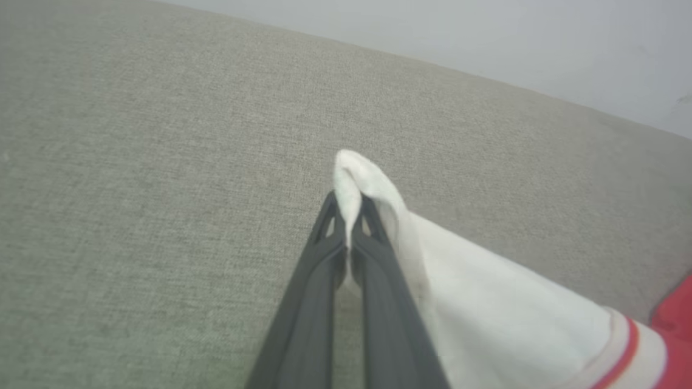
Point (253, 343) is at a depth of 11.8 cm.
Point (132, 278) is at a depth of 12.2 cm.
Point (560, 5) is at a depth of 43.6 cm.
